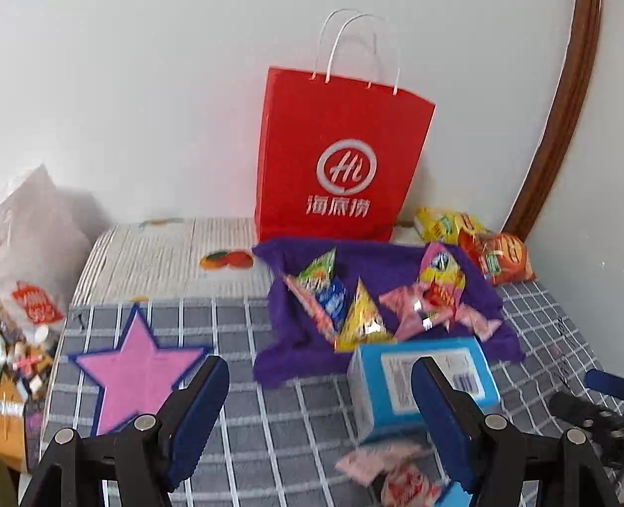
Input: How much distance lies between the purple cloth located at (x=375, y=259) and the blue box located at (x=392, y=387), point to point?
A. 115.5 cm B. 12.0 cm C. 25.6 cm D. 54.3 cm
Output: C
Input: Estimate the distance between the camera and the grey checked cloth located at (x=251, y=432).
A. 25.7 cm B. 47.3 cm
Output: A
Input: Out of the pink star located at (x=132, y=372) and the red paper bag located at (x=341, y=154), which one is the farther away?
A. the pink star B. the red paper bag
Output: B
Input: I need to know if the blue box located at (x=392, y=387) is closer than 60 cm to the camera.
A. Yes B. No
Output: A
